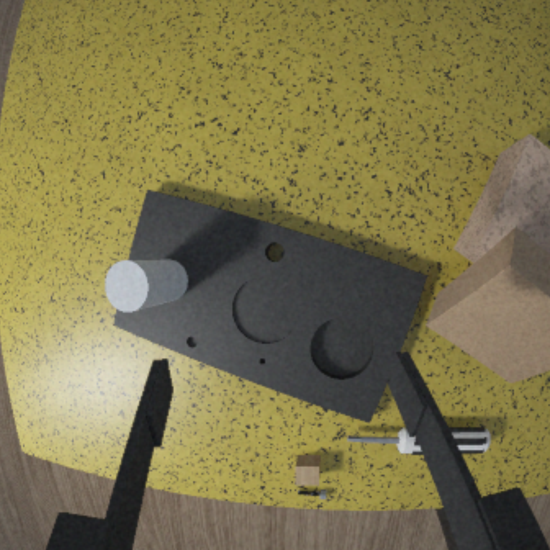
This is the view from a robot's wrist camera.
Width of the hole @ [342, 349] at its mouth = 45 millimeters
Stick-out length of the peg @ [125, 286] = 62 millimeters
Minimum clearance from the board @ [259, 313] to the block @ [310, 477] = 46 millimeters
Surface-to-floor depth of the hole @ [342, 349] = 9 millimeters
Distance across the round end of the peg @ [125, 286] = 32 millimeters
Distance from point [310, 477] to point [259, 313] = 135 millimeters
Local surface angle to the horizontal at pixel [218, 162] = 0°
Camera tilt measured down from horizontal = 80°
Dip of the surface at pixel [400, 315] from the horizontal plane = 0°
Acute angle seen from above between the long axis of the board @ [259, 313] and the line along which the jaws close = 19°
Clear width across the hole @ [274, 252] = 14 millimeters
